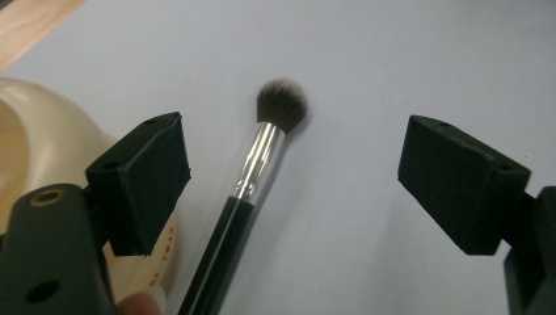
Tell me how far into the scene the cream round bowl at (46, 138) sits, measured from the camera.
91 mm
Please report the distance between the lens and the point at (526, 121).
198 mm
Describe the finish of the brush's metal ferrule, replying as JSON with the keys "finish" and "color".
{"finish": "shiny", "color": "silver"}
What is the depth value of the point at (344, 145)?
193 mm
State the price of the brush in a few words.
Can't tell from the photo.
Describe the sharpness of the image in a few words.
Slightly soft and grainy.
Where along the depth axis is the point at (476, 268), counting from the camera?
160 mm
